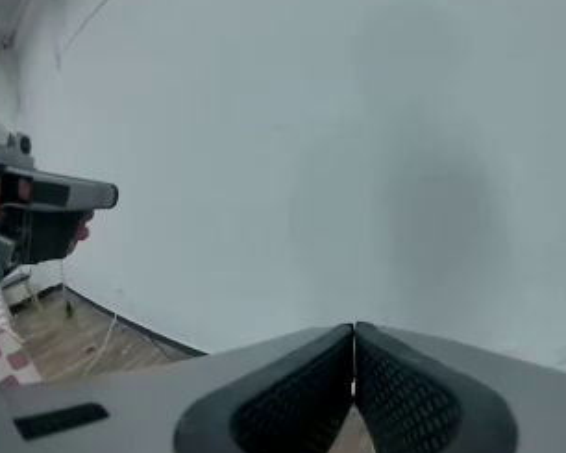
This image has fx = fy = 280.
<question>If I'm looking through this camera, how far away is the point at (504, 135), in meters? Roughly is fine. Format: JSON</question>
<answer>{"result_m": 0.50}</answer>
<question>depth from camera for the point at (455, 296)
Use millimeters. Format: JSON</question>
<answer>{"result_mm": 705}</answer>
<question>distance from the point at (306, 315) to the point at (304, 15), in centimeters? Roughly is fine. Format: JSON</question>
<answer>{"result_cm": 100}</answer>
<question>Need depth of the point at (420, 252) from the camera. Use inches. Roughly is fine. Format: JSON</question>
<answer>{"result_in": 28}</answer>
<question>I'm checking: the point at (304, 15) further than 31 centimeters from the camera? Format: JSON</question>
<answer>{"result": true}</answer>
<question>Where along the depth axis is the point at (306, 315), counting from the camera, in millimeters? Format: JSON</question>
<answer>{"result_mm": 1043}</answer>
